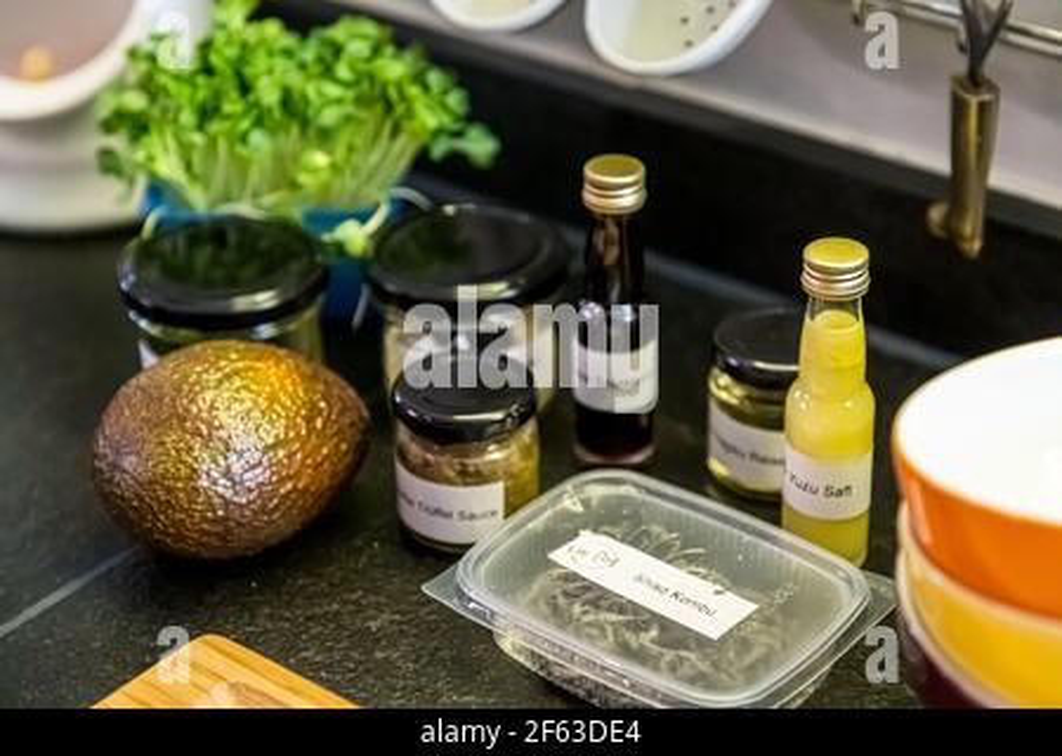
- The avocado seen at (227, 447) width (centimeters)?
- I'd put it at 7.5 cm.
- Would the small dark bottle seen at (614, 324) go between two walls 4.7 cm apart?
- yes
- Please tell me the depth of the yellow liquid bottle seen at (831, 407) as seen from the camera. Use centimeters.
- It's about 100.0 cm away.
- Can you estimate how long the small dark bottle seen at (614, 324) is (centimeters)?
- It's about 11.1 cm long.
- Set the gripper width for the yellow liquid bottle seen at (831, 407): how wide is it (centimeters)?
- Probably around 2.9 cm.
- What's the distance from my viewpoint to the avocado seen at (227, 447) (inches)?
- I'd estimate 39.5 in.
